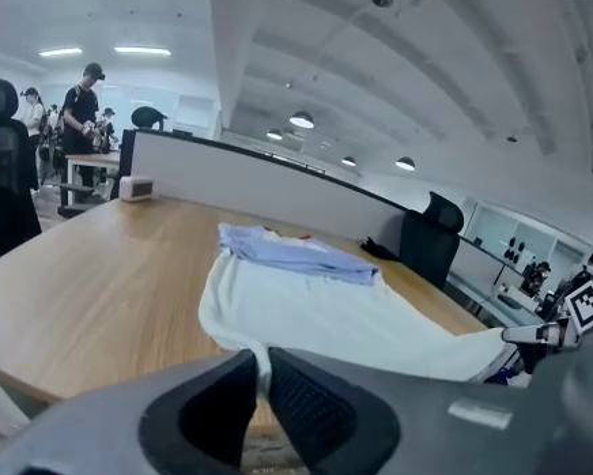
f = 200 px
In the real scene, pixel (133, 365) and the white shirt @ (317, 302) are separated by 29.0cm, point to point.
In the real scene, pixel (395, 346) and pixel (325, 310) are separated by 12.0cm, point to point.
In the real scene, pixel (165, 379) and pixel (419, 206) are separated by 686.5cm, point to point.
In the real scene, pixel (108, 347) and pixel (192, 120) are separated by 560.5cm, point to point.
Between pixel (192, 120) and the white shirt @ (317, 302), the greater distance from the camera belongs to pixel (192, 120).
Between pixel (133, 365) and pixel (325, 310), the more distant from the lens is pixel (325, 310).
